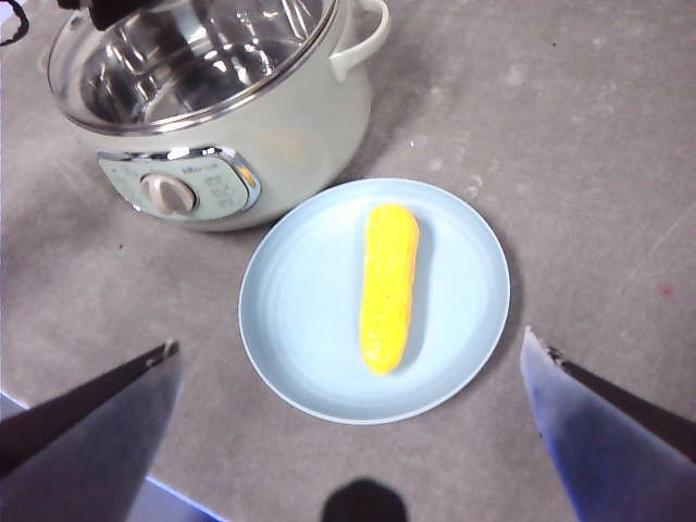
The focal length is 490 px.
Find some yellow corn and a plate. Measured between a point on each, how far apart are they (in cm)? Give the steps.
Yellow corn: pixel (393, 227), depth ≈ 36.3 cm
Plate: pixel (300, 296), depth ≈ 38.7 cm
Gap in the image plane ≈ 8.9 cm
Depth gap = 38.7 - 36.3 = 2.4 cm
Total distance = sqrt(gap in the image plane^2 + depth gap^2) = sqrt(8.9^2 + 2.4^2) = 9.2 cm
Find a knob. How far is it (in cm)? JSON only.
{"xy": [170, 195], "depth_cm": 36.0}
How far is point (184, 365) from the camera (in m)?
0.38
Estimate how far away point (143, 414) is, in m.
0.11
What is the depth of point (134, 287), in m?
0.43
